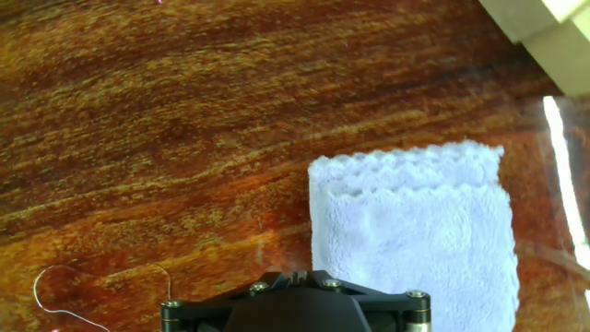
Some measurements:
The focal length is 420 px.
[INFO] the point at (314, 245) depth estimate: 0.320m
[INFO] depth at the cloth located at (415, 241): 0.303m
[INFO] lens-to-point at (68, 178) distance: 0.326m
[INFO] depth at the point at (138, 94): 0.322m
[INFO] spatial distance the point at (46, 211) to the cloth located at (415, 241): 0.285m
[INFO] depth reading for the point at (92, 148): 0.324m
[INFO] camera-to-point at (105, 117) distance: 0.323m
